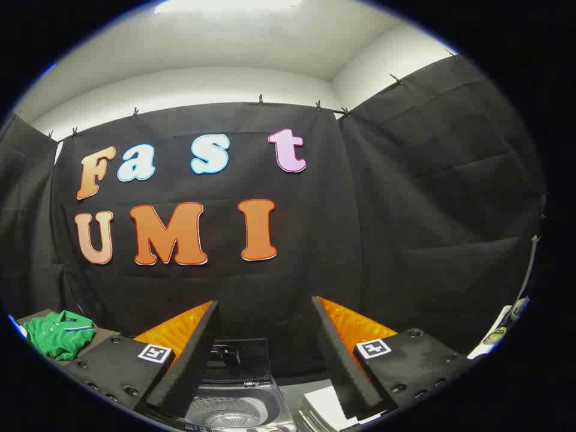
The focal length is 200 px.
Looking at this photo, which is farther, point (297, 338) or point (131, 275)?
point (297, 338)

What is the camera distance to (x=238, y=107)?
3.619ft

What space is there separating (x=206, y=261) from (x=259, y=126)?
94.9 cm

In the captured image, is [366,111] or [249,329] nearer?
[249,329]

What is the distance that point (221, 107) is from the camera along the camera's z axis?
1.07 m

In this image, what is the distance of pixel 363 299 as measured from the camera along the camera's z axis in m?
0.98

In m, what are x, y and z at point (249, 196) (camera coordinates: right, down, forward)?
(-0.191, -0.113, 0.961)

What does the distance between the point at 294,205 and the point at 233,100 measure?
1.04 meters

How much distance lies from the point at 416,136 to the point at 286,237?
37.96 inches

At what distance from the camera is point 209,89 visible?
1257 mm

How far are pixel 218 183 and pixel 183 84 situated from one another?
129.5cm

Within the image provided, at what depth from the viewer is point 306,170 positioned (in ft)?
3.60

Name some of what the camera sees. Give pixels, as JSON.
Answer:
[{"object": "striped collar", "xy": [80, 328]}, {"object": "washing machine", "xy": [229, 411]}]

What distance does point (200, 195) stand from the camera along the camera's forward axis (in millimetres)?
895

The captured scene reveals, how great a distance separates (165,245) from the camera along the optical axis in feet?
2.61

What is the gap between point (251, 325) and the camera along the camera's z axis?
840 mm

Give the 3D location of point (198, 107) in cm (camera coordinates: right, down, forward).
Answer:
(-56.4, -84.7, 103.0)

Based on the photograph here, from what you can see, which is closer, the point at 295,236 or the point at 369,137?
the point at 295,236
